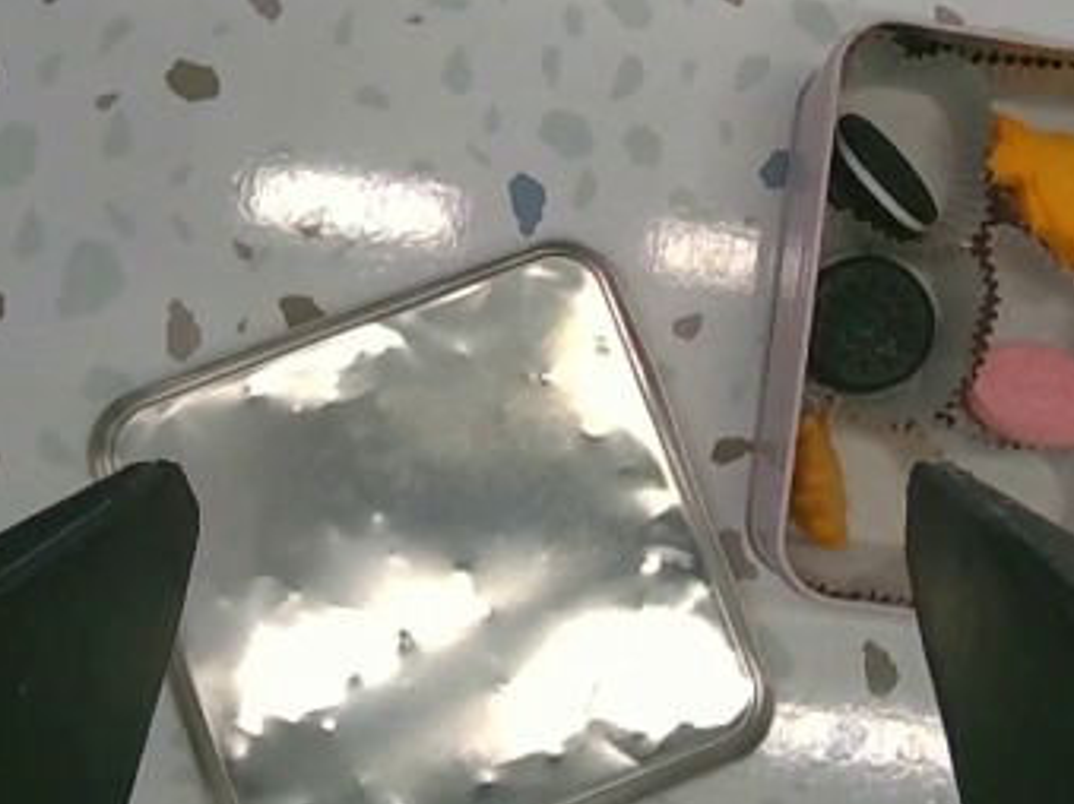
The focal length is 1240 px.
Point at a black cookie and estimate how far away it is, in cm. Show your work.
Position in the image: (879, 318)
Edges: (867, 393), (880, 257)
Size in pixels = √((880 − 867)² + (393 − 257)²) = 137 px
Actual size ≈ 4.5 cm
Distance = focal length × actual size ÷ size in pixels = 1240 × 4.5 ÷ 137 = 40.7 cm
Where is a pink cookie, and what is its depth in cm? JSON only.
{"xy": [1031, 397], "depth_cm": 39.5}
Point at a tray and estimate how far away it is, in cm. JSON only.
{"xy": [460, 637], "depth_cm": 41.2}
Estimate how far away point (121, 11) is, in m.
0.427
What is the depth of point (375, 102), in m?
0.428
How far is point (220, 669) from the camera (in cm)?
40.9
